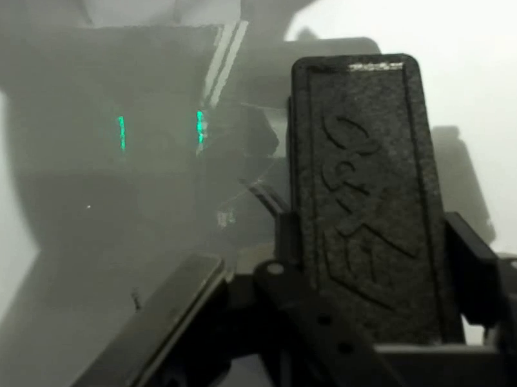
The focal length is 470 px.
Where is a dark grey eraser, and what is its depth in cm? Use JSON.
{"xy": [363, 169], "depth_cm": 16.8}
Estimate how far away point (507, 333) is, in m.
0.095
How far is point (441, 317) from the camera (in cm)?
14.4
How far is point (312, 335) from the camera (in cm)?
9.0
